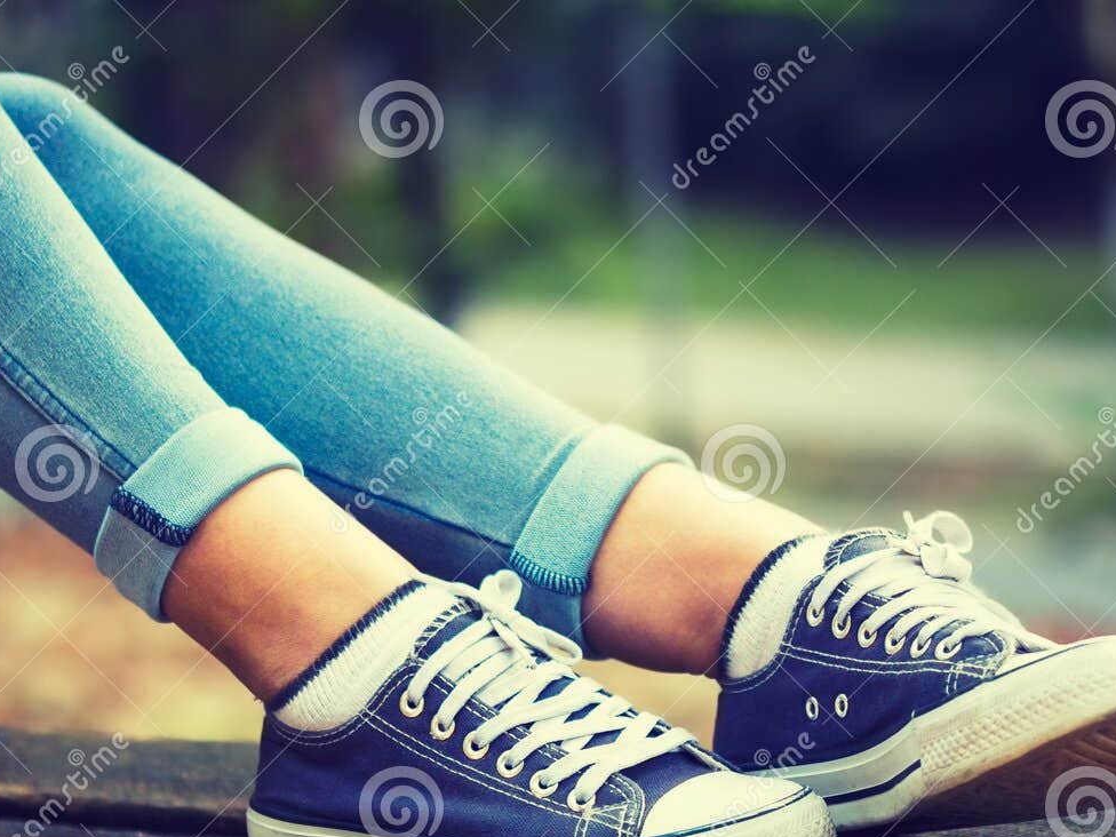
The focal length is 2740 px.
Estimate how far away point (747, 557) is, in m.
1.31
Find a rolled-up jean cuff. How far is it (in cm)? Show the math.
Pixel: (579, 520)
Edge pixels: (529, 615), (628, 429)
Size in pixels = √((628 − 529)² + (615 − 429)²) = 211 px
True size ≈ 10.2 cm
Distance = focal length × true size / size in pixels = 2740 × 10.2 / 211 = 132.5 cm
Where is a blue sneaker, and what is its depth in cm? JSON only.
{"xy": [508, 780], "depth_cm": 122.9}
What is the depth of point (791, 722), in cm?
129.9
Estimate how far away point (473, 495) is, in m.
1.34
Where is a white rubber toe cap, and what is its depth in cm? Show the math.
Pixel: (715, 802)
Edge pixels: (643, 820), (792, 782)
Size in pixels = √((792 − 643)² + (820 − 782)²) = 154 px
True size ≈ 6.8 cm
Distance = focal length × true size / size in pixels = 2740 × 6.8 / 154 = 121.0 cm
